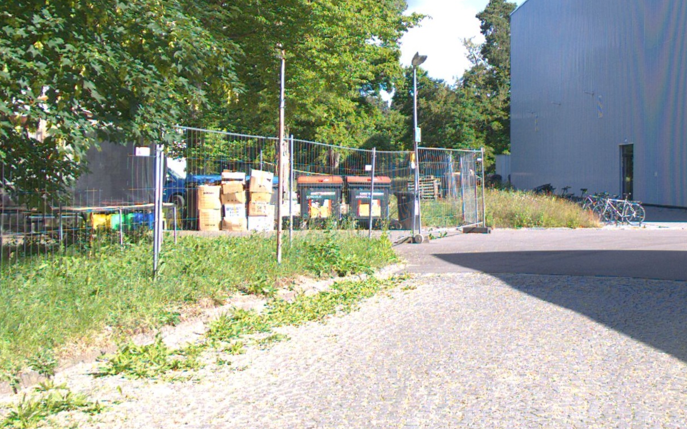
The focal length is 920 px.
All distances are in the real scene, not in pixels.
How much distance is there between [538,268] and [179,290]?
21.3 ft

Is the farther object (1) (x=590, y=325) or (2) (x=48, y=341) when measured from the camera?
(1) (x=590, y=325)

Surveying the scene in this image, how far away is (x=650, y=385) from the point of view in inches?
259

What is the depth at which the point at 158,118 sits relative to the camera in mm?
9152

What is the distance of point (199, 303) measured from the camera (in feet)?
33.1

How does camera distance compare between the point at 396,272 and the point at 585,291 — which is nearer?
the point at 585,291

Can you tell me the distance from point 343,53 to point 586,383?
1680 centimetres

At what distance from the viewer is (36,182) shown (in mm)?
12303

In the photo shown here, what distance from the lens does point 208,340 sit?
29.4 ft

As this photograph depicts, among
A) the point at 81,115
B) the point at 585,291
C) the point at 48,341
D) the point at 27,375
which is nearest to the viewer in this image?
the point at 27,375

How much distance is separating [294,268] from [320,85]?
17843 millimetres

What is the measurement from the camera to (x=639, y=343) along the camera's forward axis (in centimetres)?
824

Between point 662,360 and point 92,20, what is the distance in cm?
589

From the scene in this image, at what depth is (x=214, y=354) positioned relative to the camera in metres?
8.13

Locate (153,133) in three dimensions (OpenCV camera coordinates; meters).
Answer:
(-1.82, -0.75, 9.07)

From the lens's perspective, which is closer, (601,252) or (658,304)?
(658,304)

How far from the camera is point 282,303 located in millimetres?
11170

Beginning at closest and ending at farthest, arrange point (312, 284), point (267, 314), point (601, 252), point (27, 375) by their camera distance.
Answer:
point (27, 375) → point (267, 314) → point (312, 284) → point (601, 252)

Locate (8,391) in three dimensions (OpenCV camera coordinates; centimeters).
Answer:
(-235, 118, 682)

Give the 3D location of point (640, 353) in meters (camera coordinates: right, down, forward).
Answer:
(2.55, 1.14, 7.78)

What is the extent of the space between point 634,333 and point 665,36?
3519cm

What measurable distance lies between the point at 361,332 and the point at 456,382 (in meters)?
2.36

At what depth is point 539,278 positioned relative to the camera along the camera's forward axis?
524 inches
